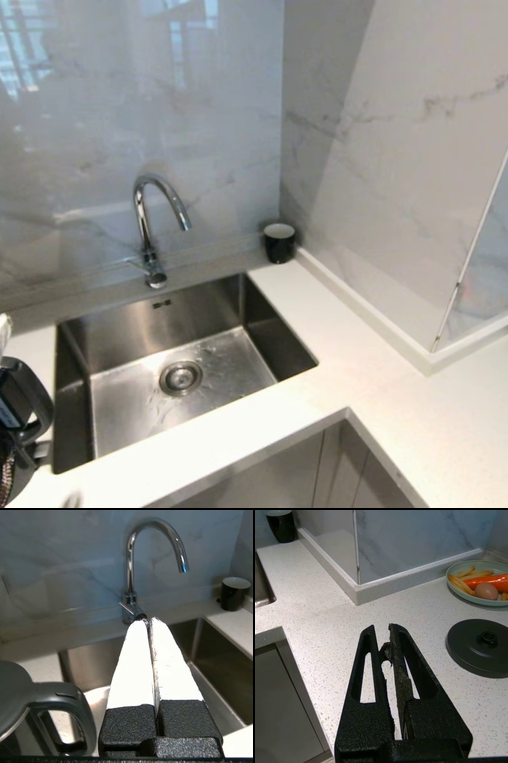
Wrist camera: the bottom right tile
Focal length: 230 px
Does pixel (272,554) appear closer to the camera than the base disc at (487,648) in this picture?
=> no
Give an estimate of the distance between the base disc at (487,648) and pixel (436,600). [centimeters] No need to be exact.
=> 19 cm
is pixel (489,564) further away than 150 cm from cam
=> no
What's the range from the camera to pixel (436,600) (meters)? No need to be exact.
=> 0.57 m
